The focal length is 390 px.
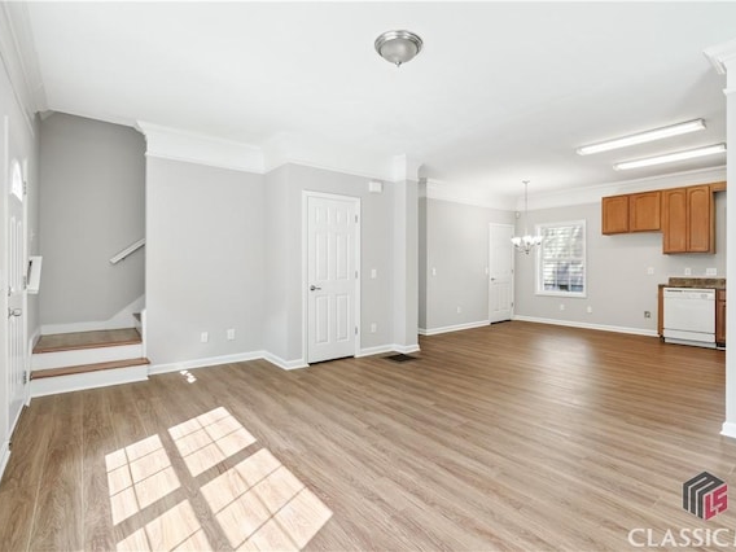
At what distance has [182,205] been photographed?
470 centimetres

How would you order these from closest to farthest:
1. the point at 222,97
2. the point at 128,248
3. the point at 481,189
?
the point at 222,97, the point at 128,248, the point at 481,189

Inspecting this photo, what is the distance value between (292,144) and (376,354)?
301cm

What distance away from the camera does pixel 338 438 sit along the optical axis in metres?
2.87

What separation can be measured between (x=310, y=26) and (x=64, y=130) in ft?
12.7

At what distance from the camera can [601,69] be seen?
313 centimetres

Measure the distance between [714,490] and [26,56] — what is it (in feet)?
17.7

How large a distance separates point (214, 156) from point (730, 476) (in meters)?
5.54

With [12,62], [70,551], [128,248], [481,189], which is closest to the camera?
[70,551]

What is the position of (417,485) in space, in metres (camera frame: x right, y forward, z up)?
(0.29, 2.24, -1.20)

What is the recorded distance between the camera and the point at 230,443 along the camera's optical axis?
2.80m

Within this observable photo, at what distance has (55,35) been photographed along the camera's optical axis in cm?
276

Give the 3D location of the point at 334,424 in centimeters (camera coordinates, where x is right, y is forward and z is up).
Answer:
(-26, 314, -119)

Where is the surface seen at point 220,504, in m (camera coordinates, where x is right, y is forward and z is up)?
(-0.78, 2.08, -1.21)

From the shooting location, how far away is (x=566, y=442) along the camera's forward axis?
2.77m

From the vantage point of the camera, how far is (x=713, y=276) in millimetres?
6255

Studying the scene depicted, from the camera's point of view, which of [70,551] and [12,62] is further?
[12,62]

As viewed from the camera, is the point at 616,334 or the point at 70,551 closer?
the point at 70,551

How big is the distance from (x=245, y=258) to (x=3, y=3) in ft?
10.5

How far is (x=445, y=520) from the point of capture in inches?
75.9

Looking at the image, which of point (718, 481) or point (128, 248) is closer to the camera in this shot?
point (718, 481)

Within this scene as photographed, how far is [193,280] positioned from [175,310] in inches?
15.9

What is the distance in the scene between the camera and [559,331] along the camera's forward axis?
749cm
